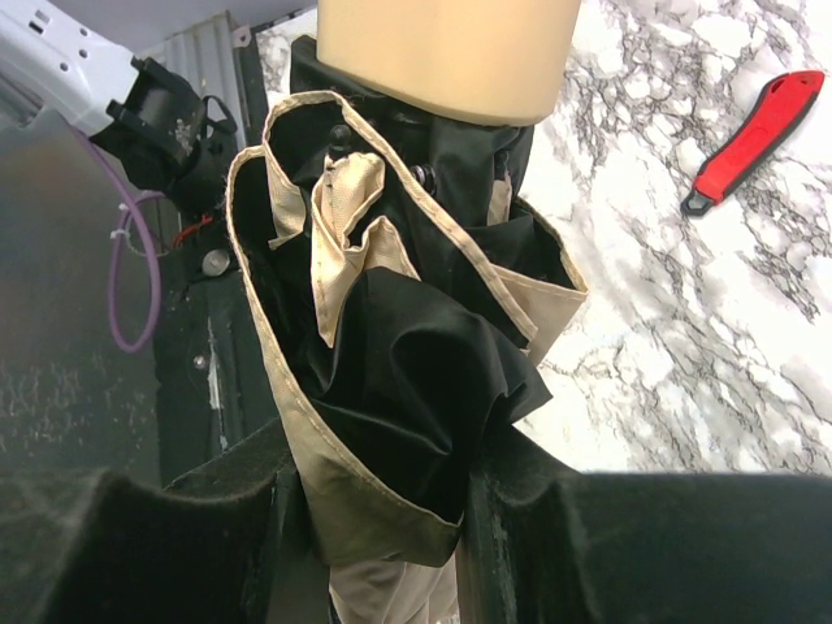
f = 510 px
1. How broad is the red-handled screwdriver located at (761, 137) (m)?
0.032
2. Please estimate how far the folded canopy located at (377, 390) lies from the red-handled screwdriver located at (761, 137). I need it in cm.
46.1
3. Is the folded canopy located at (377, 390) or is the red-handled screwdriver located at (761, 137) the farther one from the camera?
red-handled screwdriver
